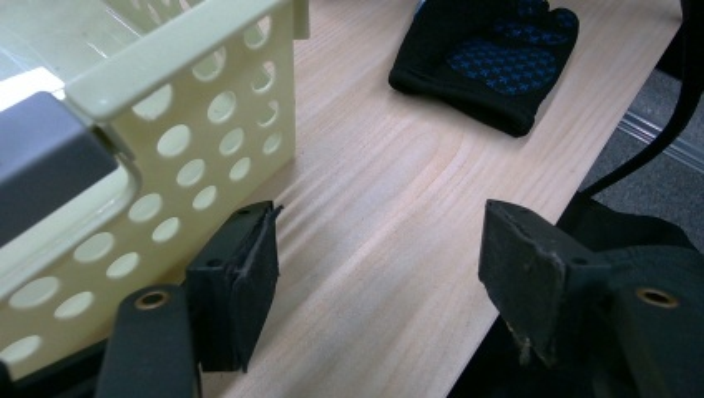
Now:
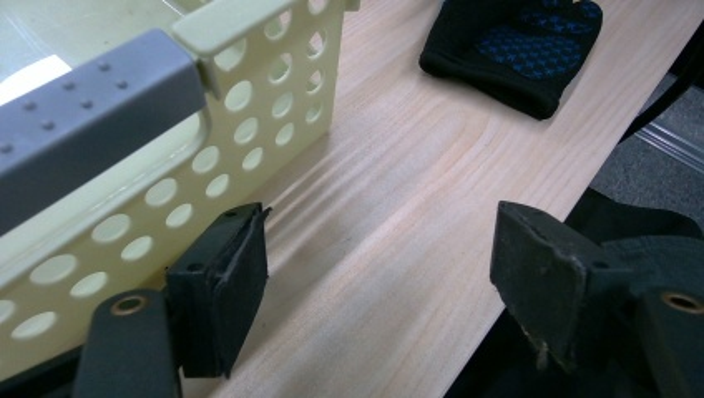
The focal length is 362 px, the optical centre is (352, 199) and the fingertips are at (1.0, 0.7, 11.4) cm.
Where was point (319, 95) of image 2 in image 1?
[276, 125]
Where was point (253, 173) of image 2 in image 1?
[207, 211]
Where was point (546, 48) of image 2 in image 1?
[521, 62]
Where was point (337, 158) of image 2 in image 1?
[303, 186]
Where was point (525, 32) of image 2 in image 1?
[499, 44]
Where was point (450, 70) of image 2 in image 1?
[421, 88]
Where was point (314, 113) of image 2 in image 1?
[273, 143]
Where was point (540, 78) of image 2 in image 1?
[514, 94]
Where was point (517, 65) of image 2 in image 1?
[490, 81]
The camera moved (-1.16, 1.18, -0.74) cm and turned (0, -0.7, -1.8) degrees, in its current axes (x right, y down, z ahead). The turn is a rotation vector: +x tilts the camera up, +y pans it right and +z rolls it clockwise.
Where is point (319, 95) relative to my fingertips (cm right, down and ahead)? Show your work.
In image 1: (276, 125)
Lens distortion: small
With the camera's turn undone = (276, 125) rotated by (0, 0.7, 1.8) degrees = (283, 123)
Disparity in x = 283 - 319 = -36 px
Pixels from centre = 283 - 352 = -69 px
Depth = (focal length * move right - pixels from centre * move ahead) / disparity = (362 * (-1.16) - (-69) * (-0.74)) / (-36) = (-419.92 - 51.06) / (-36) = -470.98 / (-36) = 13.1 cm
Right of the camera = (x - centre x) * depth / focal length = (319 - 352) * 13.1 / 362 = -1.2 cm
Down from the camera = (y - centre y) * depth / focal length = (95 - 199) * 13.1 / 362 = -3.8 cm
Offset = (right, down, depth) - fingertips = (-1.2, -3.8, 13.1) - (1.0, 0.7, 11.4) = (-2.2, -4.5, 1.7) cm
Between the fingers? no
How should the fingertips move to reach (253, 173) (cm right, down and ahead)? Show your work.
In image 1: (207, 211)
Lens distortion: small
With the camera's turn undone = (207, 211) rotated by (0, 0.7, 1.8) degrees = (212, 206)
Disparity in x = 212 - 253 = -41 px
Pixels from centre = 212 - 352 = -140 px
Depth = (focal length * move right - pixels from centre * move ahead) / disparity = (362 * (-1.16) - (-140) * (-0.74)) / (-41) = (-419.92 - 103.6) / (-41) = -523.52 / (-41) = 12.8 cm
Right of the camera = (x - centre x) * depth / focal length = (253 - 352) * 12.8 / 362 = -3.5 cm
Down from the camera = (y - centre y) * depth / focal length = (173 - 199) * 12.8 / 362 = -0.9 cm
Offset = (right, down, depth) - fingertips = (-3.5, -0.9, 12.8) - (1.0, 0.7, 11.4) = (-4.5, -1.6, 1.4) cm
Between the fingers? no
